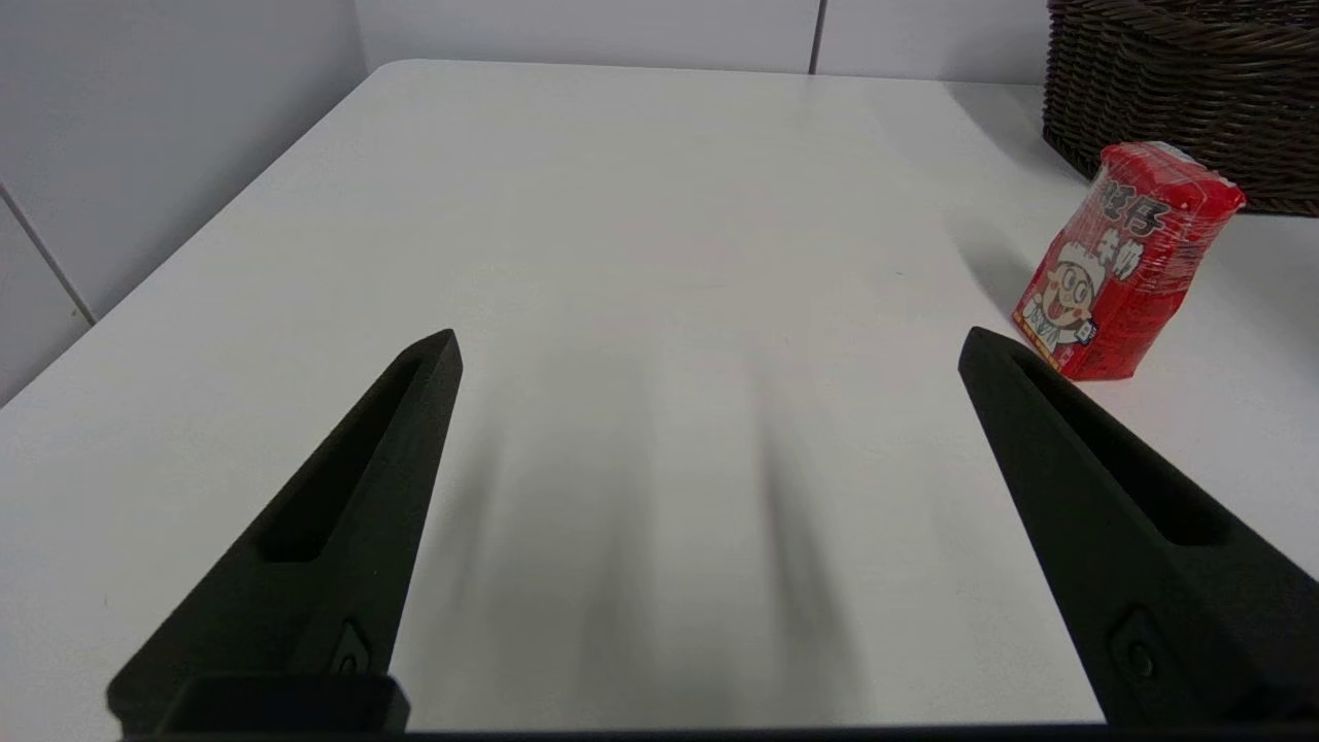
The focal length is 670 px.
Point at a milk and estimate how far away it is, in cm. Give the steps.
Location: (1124, 264)
Edge pixels: (1063, 225), (1183, 301)
Span in the image = √((1183 - 1063)² + (301 - 225)²) = 142 px
Physical span ≈ 5.3 cm
Depth = focal length × physical span / span in the image = 670 × 5.3 / 142 = 25.0 cm
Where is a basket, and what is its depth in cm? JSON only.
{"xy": [1185, 82], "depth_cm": 35.6}
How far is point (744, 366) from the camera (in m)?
0.285
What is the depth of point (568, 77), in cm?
56.9
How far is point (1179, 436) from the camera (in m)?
0.261
